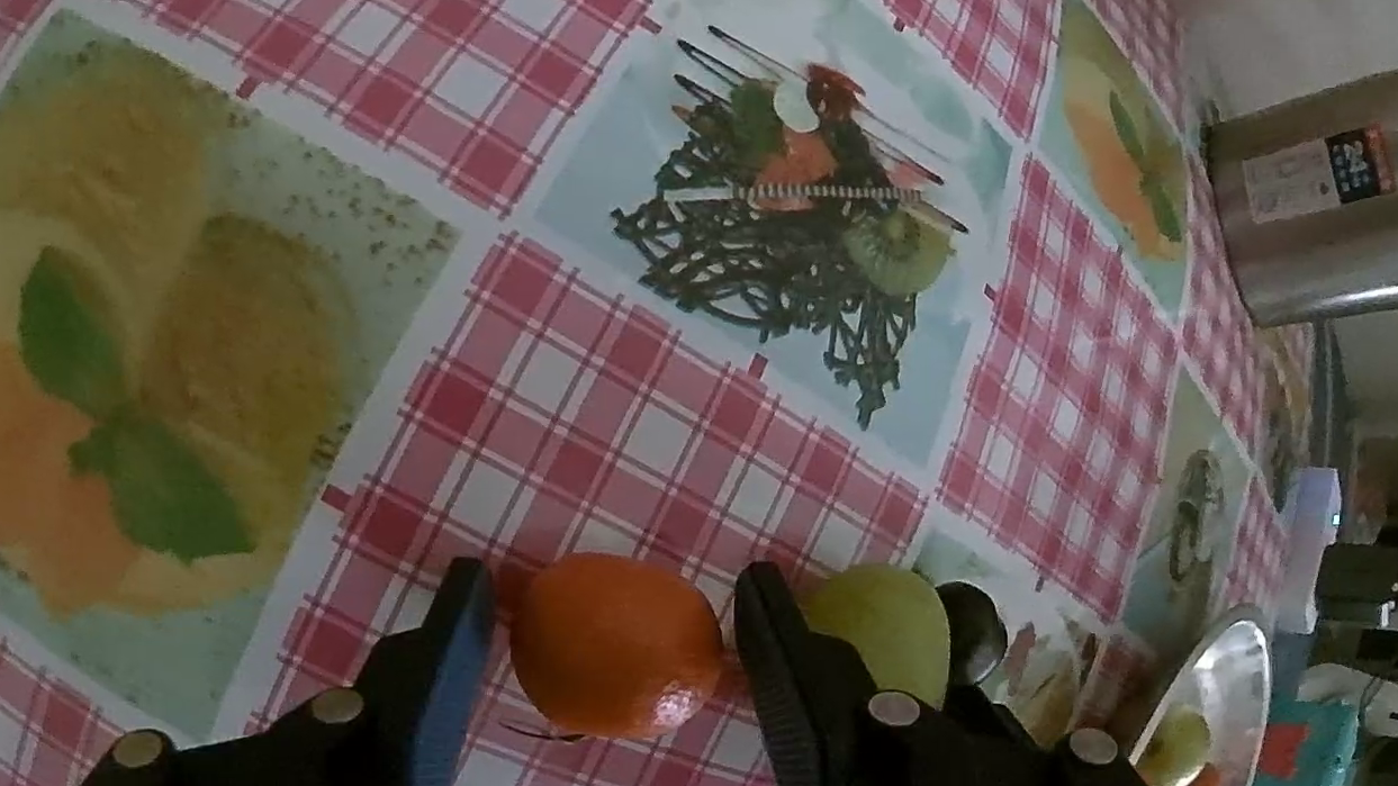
[request] If the aim is to nudge the green fruit @ [886, 610] so it ends up nearer the orange @ [611, 640], should the gripper contact the green fruit @ [886, 610] on its left or right side from the camera's perspective? Answer in JSON.
[reply] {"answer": "right"}
[request] If the image were flipped so that left becomes right, which side of the green fruit @ [886, 610] would the orange @ [611, 640] be on, right or left? Answer in JSON.
[reply] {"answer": "right"}
